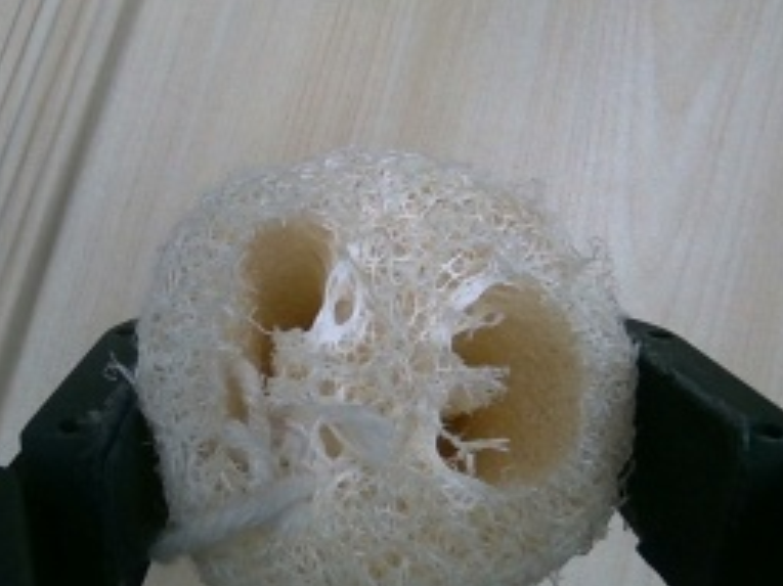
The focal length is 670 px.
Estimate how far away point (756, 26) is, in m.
0.17
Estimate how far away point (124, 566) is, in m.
0.07
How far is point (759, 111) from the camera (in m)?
0.17
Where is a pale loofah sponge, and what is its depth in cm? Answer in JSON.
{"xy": [385, 375], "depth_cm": 6.7}
